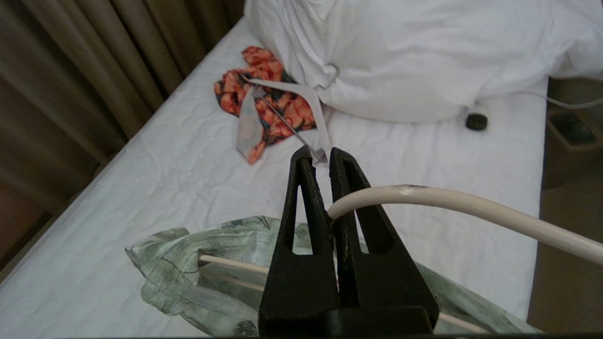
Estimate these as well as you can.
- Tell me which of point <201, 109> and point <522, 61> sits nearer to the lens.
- point <522, 61>
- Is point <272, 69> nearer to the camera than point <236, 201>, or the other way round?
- point <236, 201>
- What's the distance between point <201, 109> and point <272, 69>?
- 28 centimetres
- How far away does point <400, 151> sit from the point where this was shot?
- 88 centimetres
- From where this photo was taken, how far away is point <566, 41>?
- 81 centimetres
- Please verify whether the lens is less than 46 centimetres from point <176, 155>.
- no
